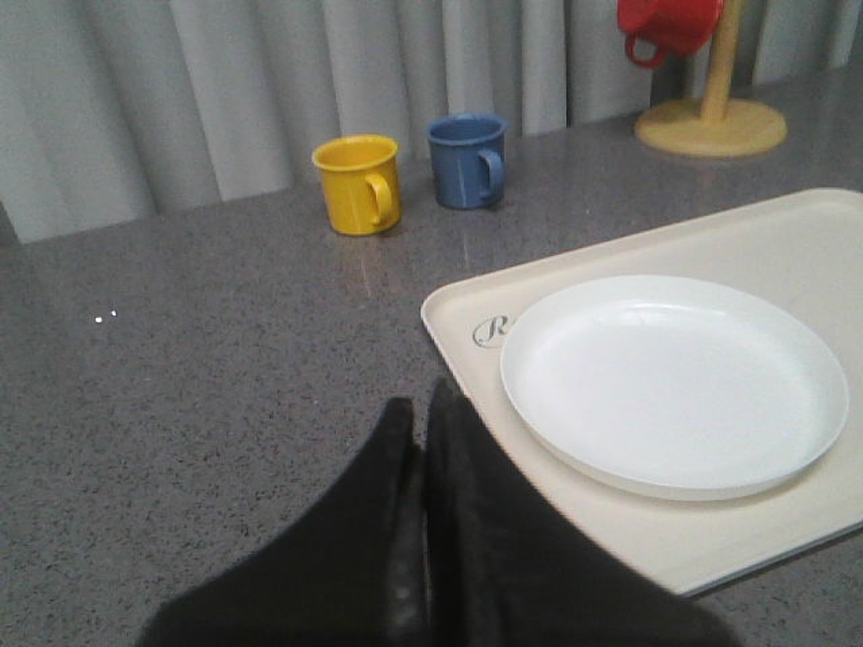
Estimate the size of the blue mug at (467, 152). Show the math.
True size ~ 9.4 cm
Edges: (467, 113), (467, 208)
Size in pixels = 208 - 113 = 95 px
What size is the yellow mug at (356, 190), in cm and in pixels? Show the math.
True size ~ 9.5 cm
Edges: (354, 135), (358, 235)
Size in pixels = sqrt((358 - 354)**2 + (235 - 135)**2) = 100 px
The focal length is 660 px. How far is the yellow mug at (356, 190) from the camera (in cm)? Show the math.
Depth = focal length * true size / size in pixels = 660 * 9.5 / 100 = 62.7 cm
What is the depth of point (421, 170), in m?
0.72
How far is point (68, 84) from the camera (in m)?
0.60
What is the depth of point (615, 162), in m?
0.69
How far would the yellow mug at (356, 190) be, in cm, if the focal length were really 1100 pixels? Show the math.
Depth = focal length * true size / size in pixels = 1100 * 9.5 / 100 = 104.5 cm
